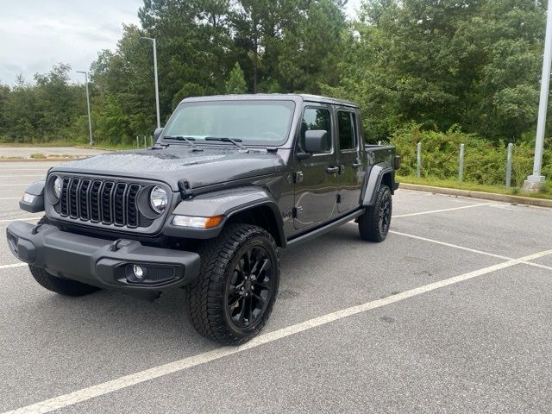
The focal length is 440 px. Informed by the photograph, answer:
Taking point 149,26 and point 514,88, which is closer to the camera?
point 514,88

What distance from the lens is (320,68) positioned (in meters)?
31.2

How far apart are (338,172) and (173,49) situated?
103ft

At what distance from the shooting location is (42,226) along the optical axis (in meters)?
3.29

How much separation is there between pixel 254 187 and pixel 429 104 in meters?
18.6

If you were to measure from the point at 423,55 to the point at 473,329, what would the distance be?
1798cm

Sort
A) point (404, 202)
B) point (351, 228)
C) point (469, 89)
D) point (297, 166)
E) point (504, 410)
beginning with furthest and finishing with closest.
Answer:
point (469, 89) > point (404, 202) > point (351, 228) > point (297, 166) > point (504, 410)

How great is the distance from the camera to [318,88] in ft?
102

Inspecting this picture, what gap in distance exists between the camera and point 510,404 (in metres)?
2.48

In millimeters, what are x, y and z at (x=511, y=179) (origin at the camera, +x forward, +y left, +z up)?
(12250, -6605, 763)

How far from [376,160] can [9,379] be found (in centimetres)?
487

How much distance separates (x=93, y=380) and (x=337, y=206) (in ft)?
10.0

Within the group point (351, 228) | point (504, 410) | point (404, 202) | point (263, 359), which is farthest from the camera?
point (404, 202)

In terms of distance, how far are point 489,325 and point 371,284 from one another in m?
1.21

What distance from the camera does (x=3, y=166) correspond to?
17.7 metres

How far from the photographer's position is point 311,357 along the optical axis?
2.96 metres

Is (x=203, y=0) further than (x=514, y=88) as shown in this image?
Yes

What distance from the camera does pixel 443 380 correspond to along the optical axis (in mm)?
2701

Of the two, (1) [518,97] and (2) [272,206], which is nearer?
(2) [272,206]

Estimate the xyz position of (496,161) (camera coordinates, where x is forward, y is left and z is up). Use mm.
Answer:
(13289, -6718, 1380)

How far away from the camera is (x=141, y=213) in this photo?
9.26ft

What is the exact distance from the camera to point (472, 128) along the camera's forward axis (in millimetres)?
20391

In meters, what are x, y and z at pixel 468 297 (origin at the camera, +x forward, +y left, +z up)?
(4.10, -1.81, -0.86)
